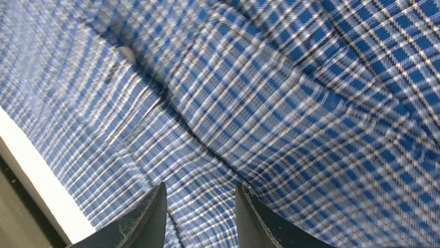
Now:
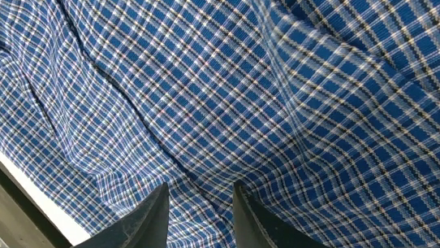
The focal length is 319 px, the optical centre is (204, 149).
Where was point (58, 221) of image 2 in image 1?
hidden
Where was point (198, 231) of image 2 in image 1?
out of view
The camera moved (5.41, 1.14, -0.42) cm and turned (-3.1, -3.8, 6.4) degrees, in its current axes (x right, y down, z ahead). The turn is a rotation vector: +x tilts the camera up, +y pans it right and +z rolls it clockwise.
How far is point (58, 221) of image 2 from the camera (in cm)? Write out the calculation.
Match in image 1: hidden, so can't triangulate
Depth by eye: about 29.1 cm
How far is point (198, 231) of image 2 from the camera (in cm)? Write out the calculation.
Match in image 1: out of view, so can't triangulate
Depth by eye: about 16.5 cm
